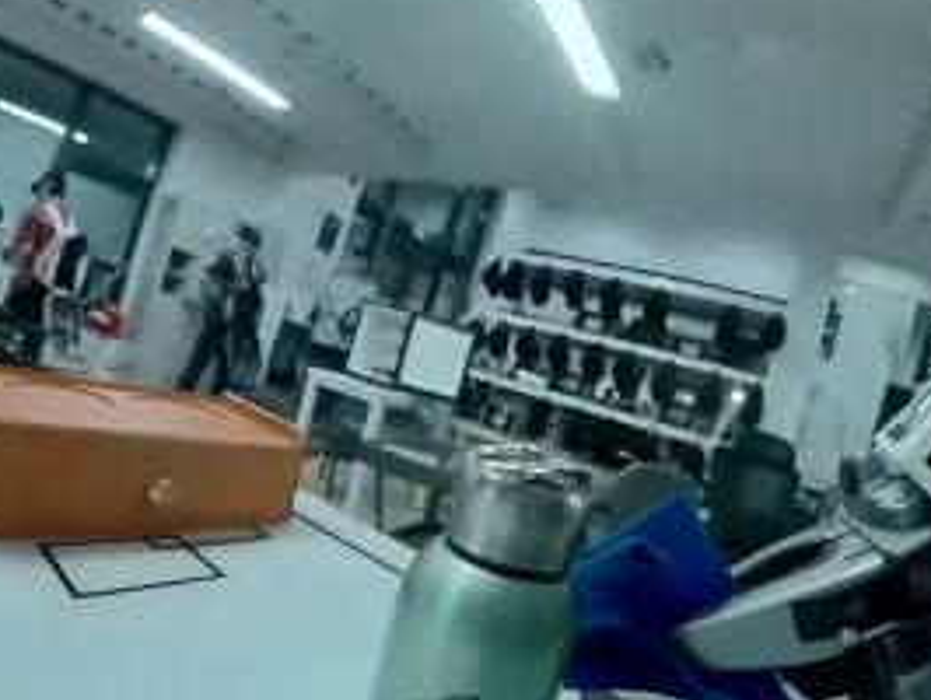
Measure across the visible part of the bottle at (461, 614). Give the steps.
True size ≈ 6.7 cm
Opposite edges: (401, 597), (573, 646)
Size in the image = √((573 - 401)² + (646 - 597)²) = 179 px
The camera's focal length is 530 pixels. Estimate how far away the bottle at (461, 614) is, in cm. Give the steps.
Depth = focal length × true size / size in the image = 530 × 6.7 / 179 = 19.8 cm
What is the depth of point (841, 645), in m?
0.187
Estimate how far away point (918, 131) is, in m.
2.173
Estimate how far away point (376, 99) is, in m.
3.636
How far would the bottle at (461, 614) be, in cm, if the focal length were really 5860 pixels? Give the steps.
Depth = focal length × true size / size in the image = 5860 × 6.7 / 179 = 219.3 cm
